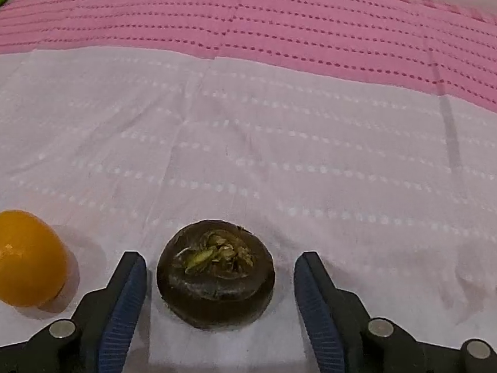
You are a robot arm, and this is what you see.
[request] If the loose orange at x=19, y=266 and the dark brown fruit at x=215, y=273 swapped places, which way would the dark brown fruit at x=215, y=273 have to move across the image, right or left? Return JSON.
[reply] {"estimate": "left"}
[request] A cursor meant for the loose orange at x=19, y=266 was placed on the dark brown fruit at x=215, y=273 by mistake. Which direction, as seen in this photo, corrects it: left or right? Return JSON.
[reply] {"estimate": "left"}
